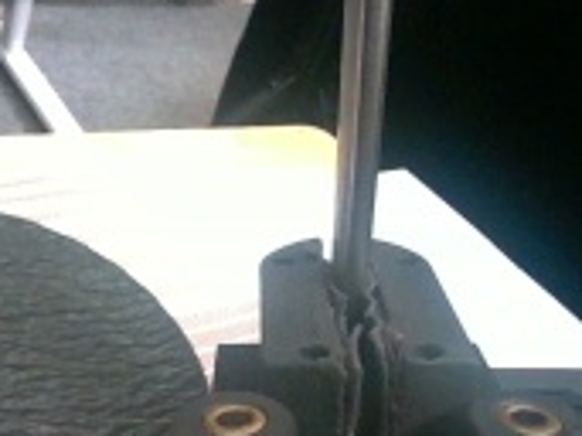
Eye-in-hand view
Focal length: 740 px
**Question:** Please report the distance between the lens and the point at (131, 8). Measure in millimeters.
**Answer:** Approx. 2347 mm.

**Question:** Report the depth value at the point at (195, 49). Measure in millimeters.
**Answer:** Approx. 2283 mm.

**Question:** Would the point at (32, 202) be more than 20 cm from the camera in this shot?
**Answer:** Yes.

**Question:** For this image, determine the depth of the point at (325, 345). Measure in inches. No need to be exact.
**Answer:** Approx. 3 in.

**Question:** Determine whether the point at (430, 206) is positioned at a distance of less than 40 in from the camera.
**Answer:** Yes.

